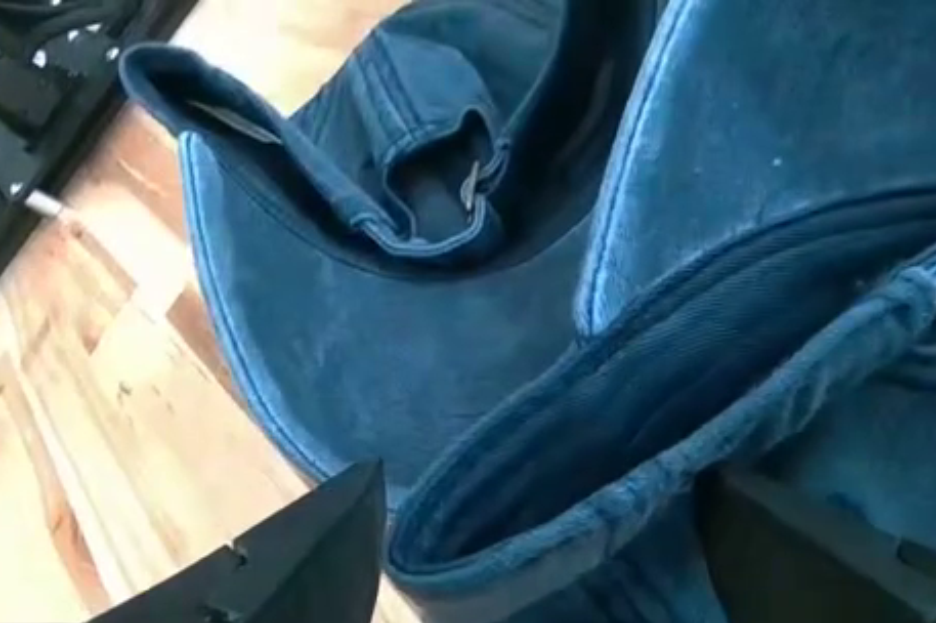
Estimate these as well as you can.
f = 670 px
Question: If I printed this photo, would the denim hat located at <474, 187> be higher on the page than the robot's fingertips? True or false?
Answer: true

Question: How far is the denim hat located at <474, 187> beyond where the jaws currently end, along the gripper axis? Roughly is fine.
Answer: ~4in

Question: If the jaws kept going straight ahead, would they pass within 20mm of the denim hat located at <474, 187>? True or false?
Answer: false

